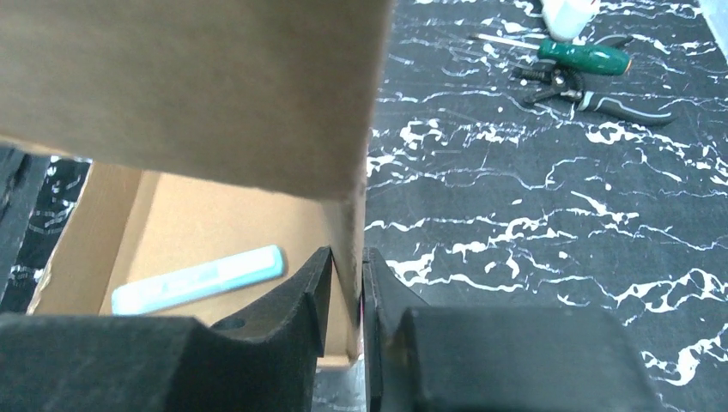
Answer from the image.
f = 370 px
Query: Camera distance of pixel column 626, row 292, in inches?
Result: About 12.3 in.
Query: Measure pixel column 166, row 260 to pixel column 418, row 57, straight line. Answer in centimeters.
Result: 31.2 cm
